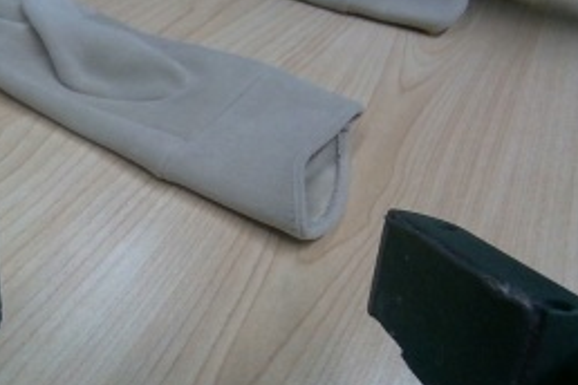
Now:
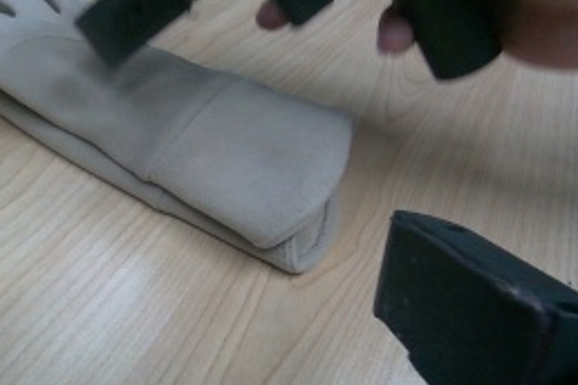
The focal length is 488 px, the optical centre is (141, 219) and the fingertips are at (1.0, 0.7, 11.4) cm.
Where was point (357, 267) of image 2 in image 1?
[368, 242]
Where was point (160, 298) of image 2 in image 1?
[162, 273]
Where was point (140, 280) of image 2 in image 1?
[141, 254]
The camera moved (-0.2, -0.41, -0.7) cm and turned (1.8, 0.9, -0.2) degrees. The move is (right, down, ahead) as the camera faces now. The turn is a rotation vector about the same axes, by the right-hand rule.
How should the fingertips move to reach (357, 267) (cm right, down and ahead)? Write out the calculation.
Match in image 1: (368, 242)
Lens distortion: small
Without the rotation = (368, 242) rotated by (-1.8, -0.9, 0.2) degrees = (359, 258)
Shift in y = 258 - 267 = -9 px, too small to triangulate
Depth by eye: about 17.4 cm
Right of the camera = (x - centre x) * depth / focal length = (357 - 141) * 17.4 / 488 = 7.7 cm
Down from the camera = (y - centre y) * depth / focal length = (267 - 219) * 17.4 / 488 = 1.7 cm
Offset = (right, down, depth) - fingertips = (7.7, 1.7, 17.4) - (1.0, 0.7, 11.4) = (6.7, 1.0, 6.0) cm
Between the fingers? no
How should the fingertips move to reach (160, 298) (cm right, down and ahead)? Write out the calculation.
Match in image 1: (162, 273)
Lens distortion: small
Without the rotation = (162, 273) rotated by (-1.8, -0.9, 0.2) degrees = (154, 289)
Shift in y = 289 - 298 = -9 px, too small to triangulate
Depth by eye: about 16.2 cm
Right of the camera = (x - centre x) * depth / focal length = (160 - 141) * 16.2 / 488 = 0.6 cm
Down from the camera = (y - centre y) * depth / focal length = (298 - 219) * 16.2 / 488 = 2.6 cm
Offset = (right, down, depth) - fingertips = (0.6, 2.6, 16.2) - (1.0, 0.7, 11.4) = (-0.4, 1.9, 4.8) cm
Between the fingers? no
